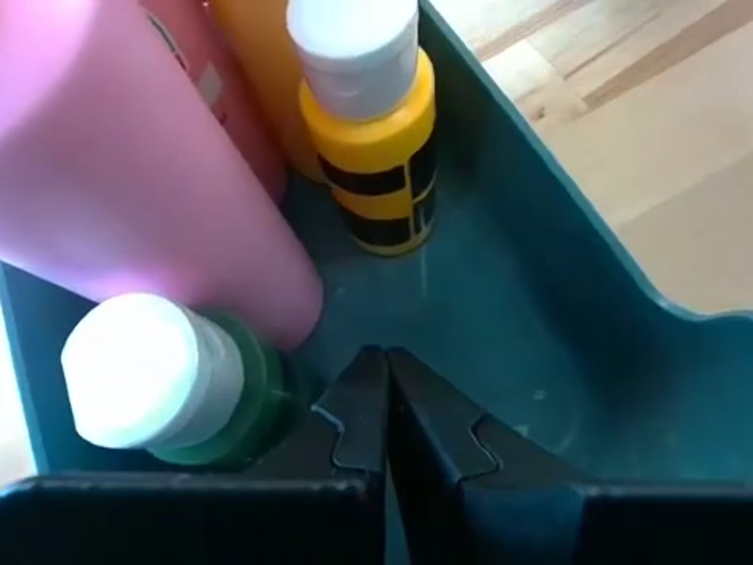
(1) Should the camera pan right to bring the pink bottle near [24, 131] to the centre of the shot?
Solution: no
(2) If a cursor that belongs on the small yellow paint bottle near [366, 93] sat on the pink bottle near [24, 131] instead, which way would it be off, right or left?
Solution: left
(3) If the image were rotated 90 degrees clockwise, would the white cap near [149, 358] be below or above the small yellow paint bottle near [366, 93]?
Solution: above
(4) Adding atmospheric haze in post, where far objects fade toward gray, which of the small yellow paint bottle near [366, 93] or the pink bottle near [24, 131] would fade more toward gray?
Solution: the small yellow paint bottle
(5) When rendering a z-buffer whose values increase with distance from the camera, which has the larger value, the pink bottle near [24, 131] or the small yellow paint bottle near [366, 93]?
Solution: the small yellow paint bottle
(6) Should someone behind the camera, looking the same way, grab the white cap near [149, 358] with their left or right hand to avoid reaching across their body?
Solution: left
